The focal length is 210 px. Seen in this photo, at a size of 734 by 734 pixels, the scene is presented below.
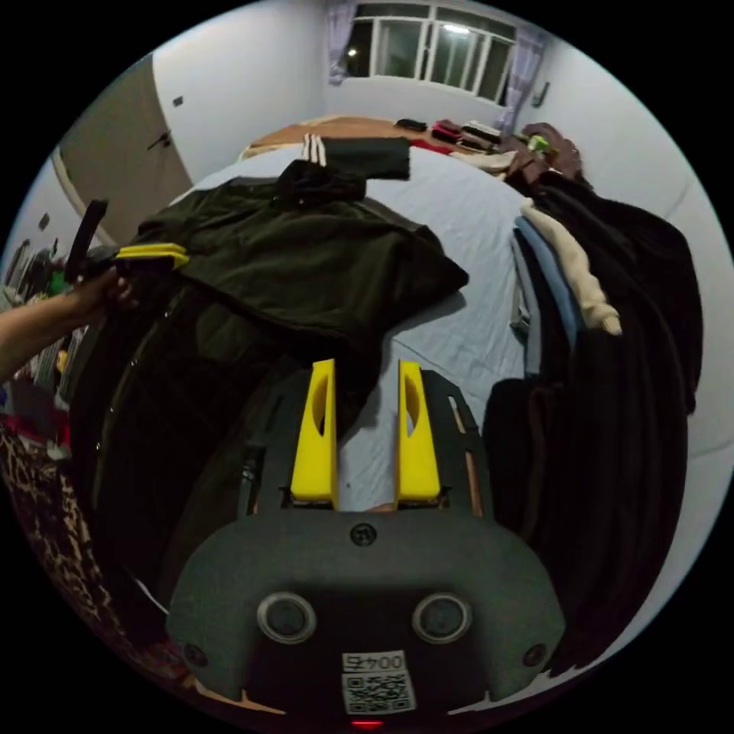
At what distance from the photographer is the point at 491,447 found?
0.18 m

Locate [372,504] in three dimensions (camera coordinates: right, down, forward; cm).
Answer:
(0.4, 13.4, 19.4)

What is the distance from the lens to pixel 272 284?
23.1 cm

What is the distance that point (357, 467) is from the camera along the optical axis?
20.4cm

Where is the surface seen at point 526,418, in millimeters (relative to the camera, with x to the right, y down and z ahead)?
(141, 41, 158)

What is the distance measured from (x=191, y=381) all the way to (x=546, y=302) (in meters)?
0.45

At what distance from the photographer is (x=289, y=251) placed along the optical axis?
24.8 centimetres

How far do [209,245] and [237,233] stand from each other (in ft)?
0.18

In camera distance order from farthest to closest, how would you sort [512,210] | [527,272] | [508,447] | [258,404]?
[512,210]
[527,272]
[258,404]
[508,447]

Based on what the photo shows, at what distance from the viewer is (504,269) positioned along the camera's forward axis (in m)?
0.28

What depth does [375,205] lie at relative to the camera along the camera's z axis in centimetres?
29.3

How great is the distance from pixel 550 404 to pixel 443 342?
0.13 metres

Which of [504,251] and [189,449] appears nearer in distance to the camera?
[189,449]

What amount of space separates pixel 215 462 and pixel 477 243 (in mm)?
484

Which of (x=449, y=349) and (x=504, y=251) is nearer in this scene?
(x=449, y=349)

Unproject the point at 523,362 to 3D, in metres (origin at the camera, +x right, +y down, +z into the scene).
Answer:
(0.204, -0.015, 0.239)

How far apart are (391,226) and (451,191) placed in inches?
9.71

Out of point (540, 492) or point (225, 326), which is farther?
point (225, 326)

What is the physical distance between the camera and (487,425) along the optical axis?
202 millimetres

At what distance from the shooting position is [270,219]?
0.27 metres

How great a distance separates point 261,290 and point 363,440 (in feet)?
0.69

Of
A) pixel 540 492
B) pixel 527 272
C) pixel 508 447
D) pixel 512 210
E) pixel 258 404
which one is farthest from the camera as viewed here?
pixel 512 210

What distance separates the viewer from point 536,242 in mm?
224
